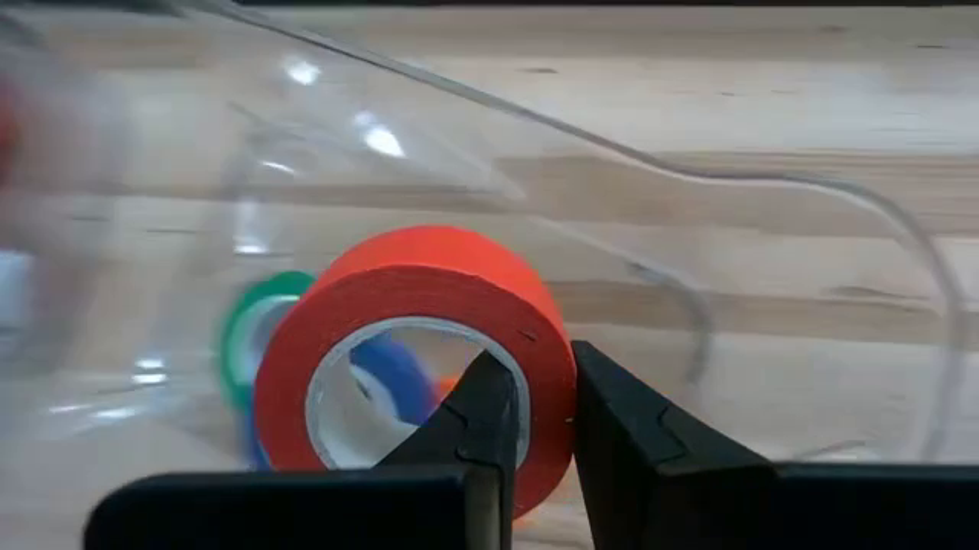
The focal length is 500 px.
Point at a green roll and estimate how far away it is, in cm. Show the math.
Pixel: (266, 300)
Edges: (223, 389), (283, 272)
Size in pixels = √((283 − 223)² + (389 − 272)²) = 131 px
Actual size ≈ 5.2 cm
Distance from the camera = focal length × actual size ÷ size in pixels = 500 × 5.2 ÷ 131 = 19.8 cm
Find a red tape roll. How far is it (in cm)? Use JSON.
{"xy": [430, 269], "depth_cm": 8.7}
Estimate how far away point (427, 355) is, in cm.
20.8
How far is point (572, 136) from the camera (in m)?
0.216
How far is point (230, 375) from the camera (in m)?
0.193
